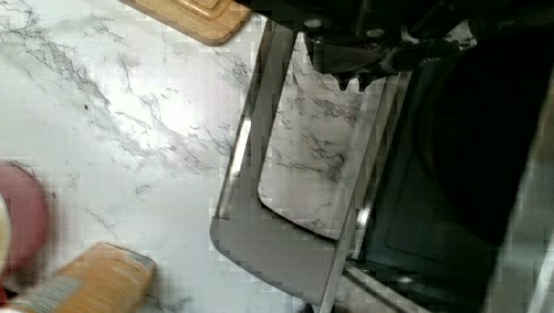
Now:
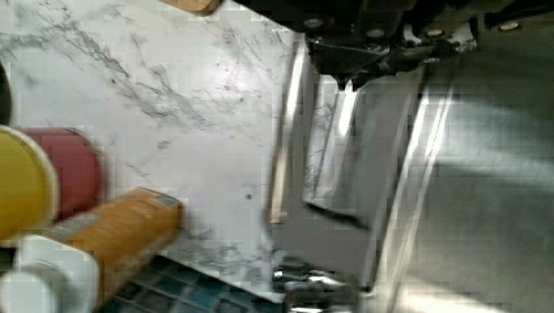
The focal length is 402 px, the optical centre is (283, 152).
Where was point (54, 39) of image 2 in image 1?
[7, 47]
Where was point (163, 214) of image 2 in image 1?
[145, 277]
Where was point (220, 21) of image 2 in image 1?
[231, 54]
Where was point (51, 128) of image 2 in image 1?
out of view
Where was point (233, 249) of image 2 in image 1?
out of view
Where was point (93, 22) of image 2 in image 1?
[68, 34]
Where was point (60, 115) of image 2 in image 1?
[1, 142]
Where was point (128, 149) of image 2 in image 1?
[94, 192]
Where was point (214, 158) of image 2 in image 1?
[206, 209]
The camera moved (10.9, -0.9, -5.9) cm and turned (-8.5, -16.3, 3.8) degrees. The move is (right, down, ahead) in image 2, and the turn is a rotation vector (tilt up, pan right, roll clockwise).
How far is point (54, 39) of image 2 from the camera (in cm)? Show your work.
Match in image 1: (7, 47)
Lens distortion: small
With the camera's turn undone = (7, 47) rotated by (8.5, 16.3, -3.8) degrees = (136, 13)
Disparity in x = 136 - 54 = 82 px
Pixels from centre = 136 - 283 = -147 px
Depth = (focal length × move right - pixels from centre × move ahead) / disparity = (402 × 10.9 - (-147) × (-5.9)) / 82 = (4381.8 - 867.3) / 82 = 3514.5 / 82 = 42.9 cm
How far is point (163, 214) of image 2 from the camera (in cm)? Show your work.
Match in image 1: (145, 277)
Lens distortion: small
With the camera's turn undone = (145, 277) rotated by (8.5, 16.3, -3.8) degrees = (273, 214)
Disparity in x = 273 - 163 = 110 px
Pixels from centre = 273 - 283 = -10 px
Depth = (focal length × move right - pixels from centre × move ahead) / disparity = (402 × 10.9 - (-10) × (-5.9)) / 110 = (4381.8 - 59) / 110 = 4322.8 / 110 = 39.3 cm
